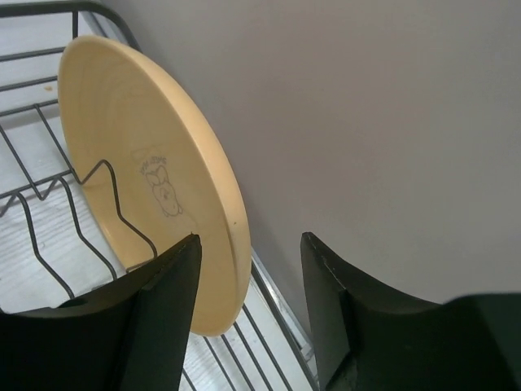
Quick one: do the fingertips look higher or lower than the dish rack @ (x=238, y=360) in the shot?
In the shot, the fingertips appear higher than the dish rack @ (x=238, y=360).

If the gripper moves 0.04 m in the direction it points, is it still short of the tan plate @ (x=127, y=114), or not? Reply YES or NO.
YES

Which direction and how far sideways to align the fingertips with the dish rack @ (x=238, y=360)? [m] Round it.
0.02 m left, approximately.

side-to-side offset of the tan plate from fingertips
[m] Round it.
About 0.08 m left, I think.

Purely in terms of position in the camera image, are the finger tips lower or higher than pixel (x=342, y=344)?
The finger tips are higher in the camera image.

